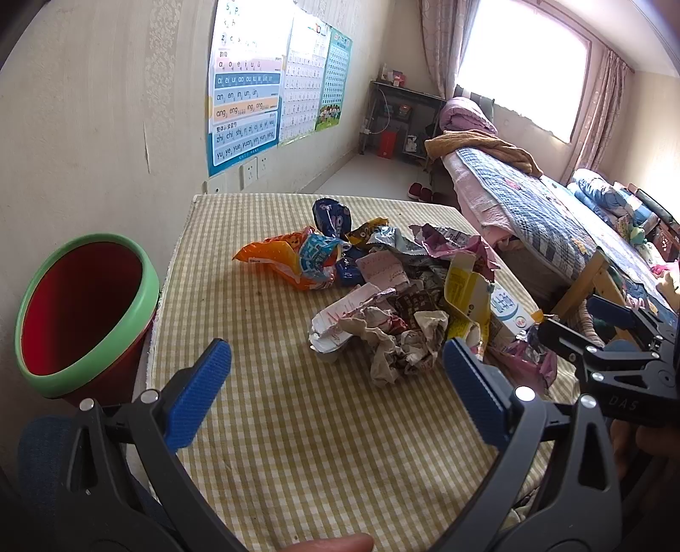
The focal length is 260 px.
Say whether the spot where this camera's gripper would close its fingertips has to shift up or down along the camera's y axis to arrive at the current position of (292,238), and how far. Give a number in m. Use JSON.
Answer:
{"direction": "up", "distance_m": 0.068}

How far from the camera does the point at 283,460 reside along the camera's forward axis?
0.158 m

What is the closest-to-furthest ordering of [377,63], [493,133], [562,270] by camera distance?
1. [562,270]
2. [493,133]
3. [377,63]

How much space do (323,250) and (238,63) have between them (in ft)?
2.143

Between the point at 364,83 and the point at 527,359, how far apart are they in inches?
87.42

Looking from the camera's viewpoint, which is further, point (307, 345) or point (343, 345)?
point (307, 345)

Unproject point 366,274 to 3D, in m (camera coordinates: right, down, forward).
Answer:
(0.034, 0.010, 0.313)

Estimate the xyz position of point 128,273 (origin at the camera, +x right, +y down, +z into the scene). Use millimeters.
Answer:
(-306, 11, 292)

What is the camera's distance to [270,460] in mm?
155

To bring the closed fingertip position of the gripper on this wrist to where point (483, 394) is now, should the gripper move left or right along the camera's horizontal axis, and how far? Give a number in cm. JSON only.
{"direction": "right", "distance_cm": 4.8}

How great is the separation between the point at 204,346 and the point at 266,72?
2.734 feet

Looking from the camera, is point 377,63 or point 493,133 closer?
point 493,133

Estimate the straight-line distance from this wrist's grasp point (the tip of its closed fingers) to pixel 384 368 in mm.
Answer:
89

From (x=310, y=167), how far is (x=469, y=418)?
137.2cm

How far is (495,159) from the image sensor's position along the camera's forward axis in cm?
123.5

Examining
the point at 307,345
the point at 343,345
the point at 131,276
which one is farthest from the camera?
the point at 131,276

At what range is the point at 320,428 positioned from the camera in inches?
7.28

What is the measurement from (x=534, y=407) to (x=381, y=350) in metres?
0.154

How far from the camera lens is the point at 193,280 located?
0.923ft

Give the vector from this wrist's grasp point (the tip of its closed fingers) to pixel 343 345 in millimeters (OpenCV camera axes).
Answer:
(5, 33, 89)

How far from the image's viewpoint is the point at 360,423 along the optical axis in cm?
19.1

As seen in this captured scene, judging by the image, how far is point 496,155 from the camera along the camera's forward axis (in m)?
1.235

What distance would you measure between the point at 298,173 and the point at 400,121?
1.614 m

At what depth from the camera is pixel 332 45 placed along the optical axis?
3.145 ft

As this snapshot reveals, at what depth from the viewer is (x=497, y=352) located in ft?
0.799

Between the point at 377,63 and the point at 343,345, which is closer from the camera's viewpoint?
the point at 343,345

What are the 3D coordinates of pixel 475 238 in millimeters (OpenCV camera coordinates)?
(150, -30, 258)
